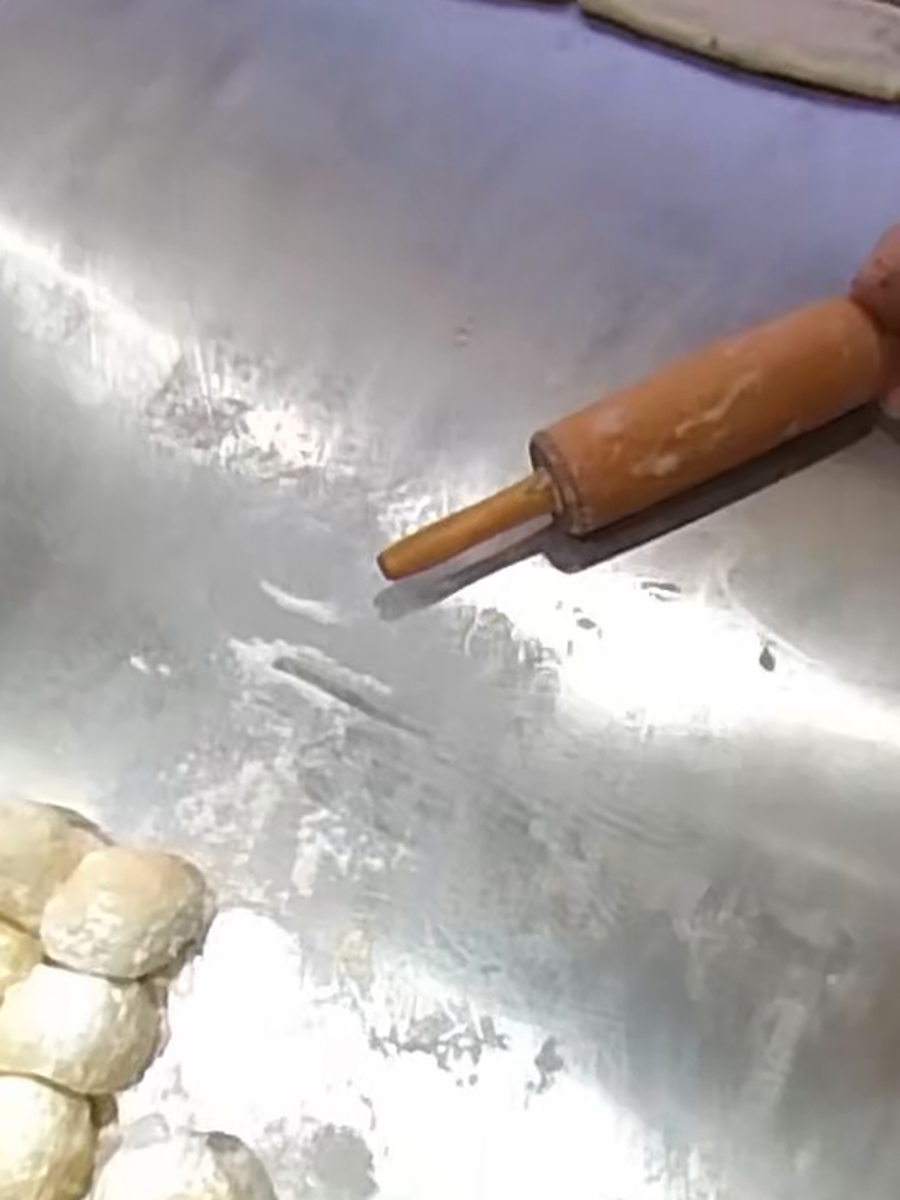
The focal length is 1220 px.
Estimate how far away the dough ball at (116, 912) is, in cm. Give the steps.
Endpoints: (41, 915), (214, 914)
Actual size: about 7.2 cm
Size in the image = sqrt((214 - 41)^2 + (915 - 914)^2) = 173 px
Depth = focal length * actual size / size in the image = 1220 * 7.2 / 173 = 50.8 cm
